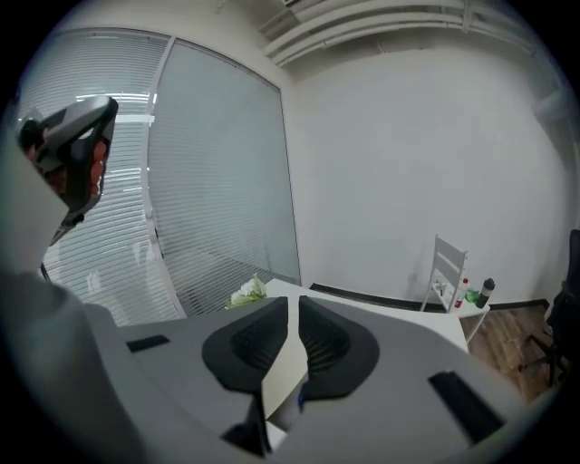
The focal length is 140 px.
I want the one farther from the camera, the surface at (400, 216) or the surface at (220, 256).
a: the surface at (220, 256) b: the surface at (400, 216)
b

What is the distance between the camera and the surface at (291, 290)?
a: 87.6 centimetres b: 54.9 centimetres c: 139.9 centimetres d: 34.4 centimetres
b

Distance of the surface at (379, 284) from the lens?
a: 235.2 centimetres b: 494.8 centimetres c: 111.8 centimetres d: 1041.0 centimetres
c

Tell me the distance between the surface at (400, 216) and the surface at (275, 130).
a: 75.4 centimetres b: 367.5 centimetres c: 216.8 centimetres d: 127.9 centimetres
d

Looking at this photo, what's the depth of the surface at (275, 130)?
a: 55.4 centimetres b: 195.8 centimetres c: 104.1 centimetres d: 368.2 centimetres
c

